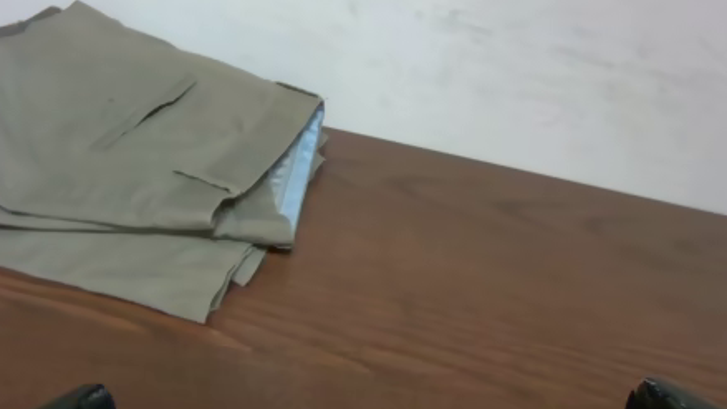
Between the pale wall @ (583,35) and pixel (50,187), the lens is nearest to pixel (50,187).
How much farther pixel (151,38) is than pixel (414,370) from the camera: 20.0 cm.
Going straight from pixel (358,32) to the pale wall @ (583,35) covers 23.0 cm.
